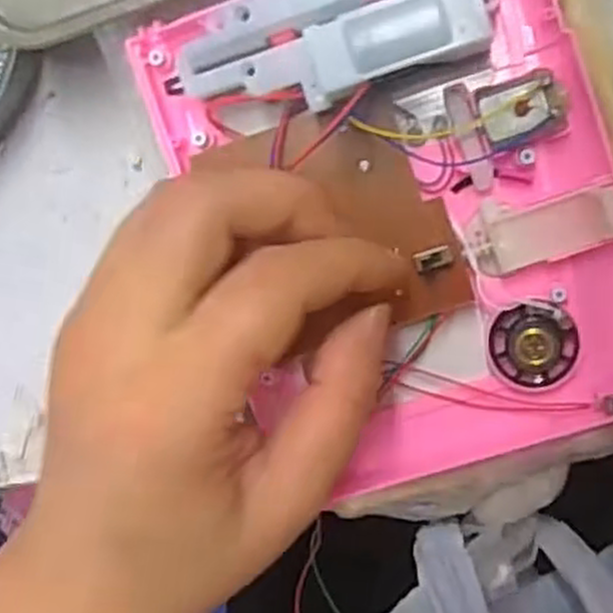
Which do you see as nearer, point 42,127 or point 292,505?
point 292,505

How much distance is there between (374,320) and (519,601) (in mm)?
153

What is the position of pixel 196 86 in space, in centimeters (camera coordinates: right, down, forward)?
(-3.3, -6.6, 23.7)

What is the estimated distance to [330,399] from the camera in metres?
0.213

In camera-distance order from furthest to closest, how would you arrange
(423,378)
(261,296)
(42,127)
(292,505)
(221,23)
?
(42,127) → (423,378) → (221,23) → (292,505) → (261,296)

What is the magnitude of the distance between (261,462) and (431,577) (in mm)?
87

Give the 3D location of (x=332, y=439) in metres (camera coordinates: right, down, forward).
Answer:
(0.007, 0.035, 0.213)

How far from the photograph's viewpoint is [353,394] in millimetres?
215

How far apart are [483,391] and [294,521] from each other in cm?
8.2

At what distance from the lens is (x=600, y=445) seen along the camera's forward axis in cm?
25.3

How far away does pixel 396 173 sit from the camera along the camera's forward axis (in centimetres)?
25.0

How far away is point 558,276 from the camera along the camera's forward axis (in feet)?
0.822

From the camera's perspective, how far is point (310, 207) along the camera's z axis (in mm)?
211

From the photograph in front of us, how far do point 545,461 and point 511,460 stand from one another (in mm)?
11

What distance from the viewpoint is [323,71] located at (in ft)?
0.718

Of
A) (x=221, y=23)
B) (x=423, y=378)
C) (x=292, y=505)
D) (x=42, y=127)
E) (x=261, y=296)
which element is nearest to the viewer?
(x=261, y=296)

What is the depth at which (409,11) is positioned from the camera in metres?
0.208

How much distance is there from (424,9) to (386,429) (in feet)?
0.455

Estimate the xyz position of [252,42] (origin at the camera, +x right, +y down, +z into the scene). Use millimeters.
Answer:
(-16, -79, 234)

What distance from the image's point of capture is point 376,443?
0.896ft

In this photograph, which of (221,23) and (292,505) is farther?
(221,23)

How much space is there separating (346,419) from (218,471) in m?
0.037

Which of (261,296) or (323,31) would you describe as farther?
(323,31)
